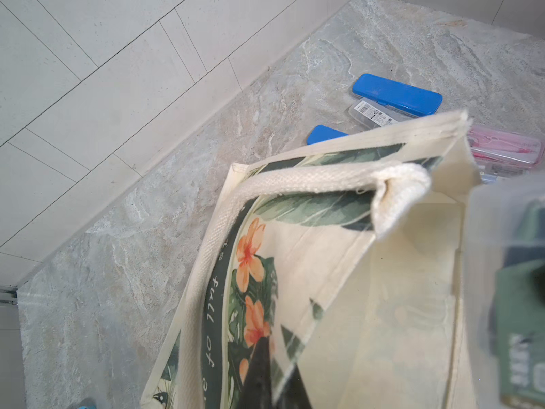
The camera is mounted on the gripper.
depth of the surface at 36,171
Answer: 0.445 meters.
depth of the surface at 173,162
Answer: 0.541 meters.
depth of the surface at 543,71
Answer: 0.395 meters.
